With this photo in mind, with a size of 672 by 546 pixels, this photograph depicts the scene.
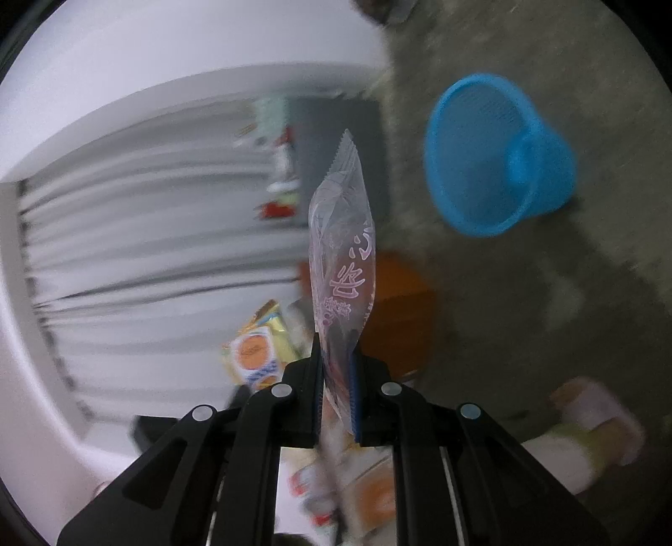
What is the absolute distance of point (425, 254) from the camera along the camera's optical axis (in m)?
0.884

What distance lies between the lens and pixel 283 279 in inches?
48.49

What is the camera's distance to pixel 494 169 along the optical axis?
42.6 centimetres

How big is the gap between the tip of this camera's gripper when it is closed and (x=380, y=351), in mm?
774

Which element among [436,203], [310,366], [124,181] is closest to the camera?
[310,366]

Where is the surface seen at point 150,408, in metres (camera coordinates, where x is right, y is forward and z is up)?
(-1.302, 1.334, -0.929)

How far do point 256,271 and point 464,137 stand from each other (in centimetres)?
103.5

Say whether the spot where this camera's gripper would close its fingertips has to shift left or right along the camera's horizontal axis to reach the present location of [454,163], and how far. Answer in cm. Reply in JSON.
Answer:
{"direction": "right", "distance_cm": 23.3}

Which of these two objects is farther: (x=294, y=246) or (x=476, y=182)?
(x=294, y=246)

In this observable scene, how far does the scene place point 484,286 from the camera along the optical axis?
0.598m

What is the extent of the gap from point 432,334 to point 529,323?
448mm

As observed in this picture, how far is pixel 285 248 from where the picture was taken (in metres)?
1.253

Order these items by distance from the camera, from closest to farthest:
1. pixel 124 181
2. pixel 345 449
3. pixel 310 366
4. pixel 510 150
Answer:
pixel 310 366
pixel 345 449
pixel 510 150
pixel 124 181

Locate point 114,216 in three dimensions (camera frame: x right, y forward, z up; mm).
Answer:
(-1202, 1020, 342)

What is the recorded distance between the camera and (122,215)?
103.5cm

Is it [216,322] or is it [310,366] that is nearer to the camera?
[310,366]

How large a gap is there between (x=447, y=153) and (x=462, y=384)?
67.9 centimetres

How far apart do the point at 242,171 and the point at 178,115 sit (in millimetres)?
525

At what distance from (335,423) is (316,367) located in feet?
0.934

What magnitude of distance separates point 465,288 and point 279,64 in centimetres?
104.7

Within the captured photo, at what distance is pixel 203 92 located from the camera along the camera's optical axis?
835 mm

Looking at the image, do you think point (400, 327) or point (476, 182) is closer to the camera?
point (476, 182)

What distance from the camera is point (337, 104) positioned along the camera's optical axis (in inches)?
36.06

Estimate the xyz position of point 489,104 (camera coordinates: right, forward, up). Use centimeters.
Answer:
(26.5, 30.3, 29.2)

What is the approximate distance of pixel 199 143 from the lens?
1.079m

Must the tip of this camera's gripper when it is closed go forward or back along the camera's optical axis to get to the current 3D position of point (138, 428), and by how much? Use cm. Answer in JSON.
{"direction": "forward", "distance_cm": 6.4}

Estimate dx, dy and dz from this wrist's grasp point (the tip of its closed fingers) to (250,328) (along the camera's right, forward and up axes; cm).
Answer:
(-9.0, 14.1, -1.8)
